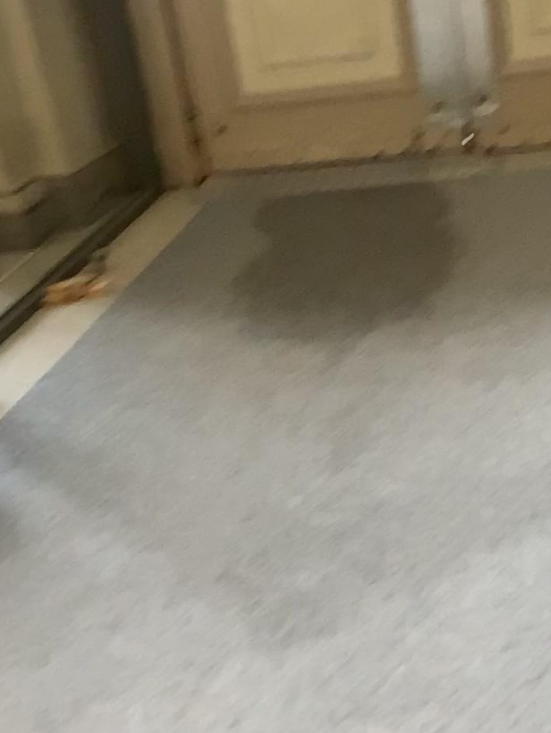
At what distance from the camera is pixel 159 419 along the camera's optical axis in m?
3.31

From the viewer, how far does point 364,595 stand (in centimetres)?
241

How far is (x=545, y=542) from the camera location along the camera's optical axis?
2466mm

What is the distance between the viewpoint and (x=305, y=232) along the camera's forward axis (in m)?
4.57

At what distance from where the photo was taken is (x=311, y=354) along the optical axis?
11.5ft

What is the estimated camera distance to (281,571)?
8.31ft

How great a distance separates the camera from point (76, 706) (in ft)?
7.34

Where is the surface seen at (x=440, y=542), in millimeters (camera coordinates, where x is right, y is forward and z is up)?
(337, 2532, -359)

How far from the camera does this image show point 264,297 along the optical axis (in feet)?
13.1

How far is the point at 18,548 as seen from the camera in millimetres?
2812
